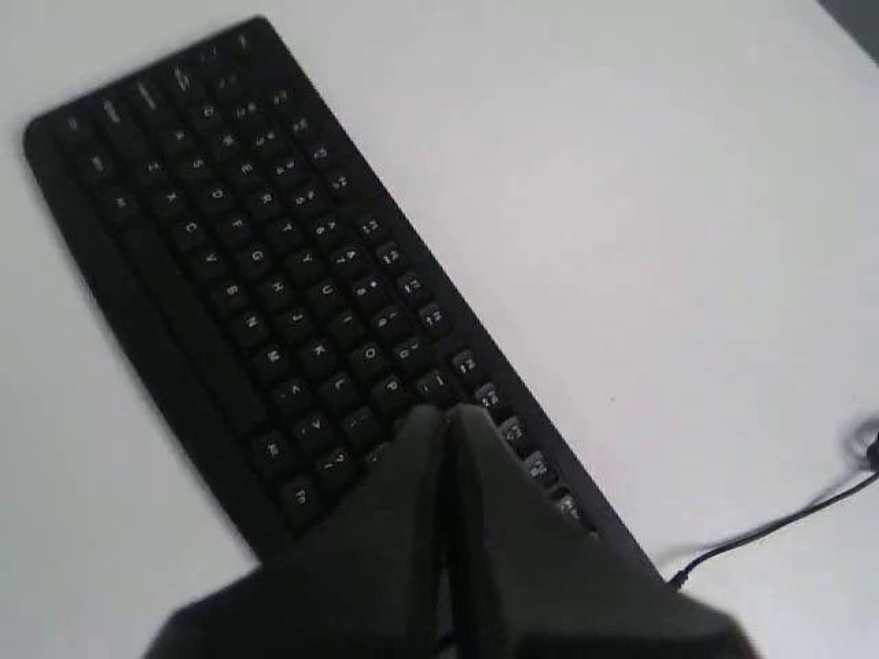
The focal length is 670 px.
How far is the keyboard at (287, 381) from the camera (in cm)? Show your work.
True size ≈ 14.6 cm
Endpoints: (187, 453), (444, 272)
Apparent size = √((444 − 187)² + (453 − 272)²) = 314 px
Depth = focal length × true size ÷ apparent size = 670 × 14.6 ÷ 314 = 31.2 cm
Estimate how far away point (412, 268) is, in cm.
33.6
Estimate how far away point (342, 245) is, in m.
0.335
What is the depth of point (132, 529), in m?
0.299
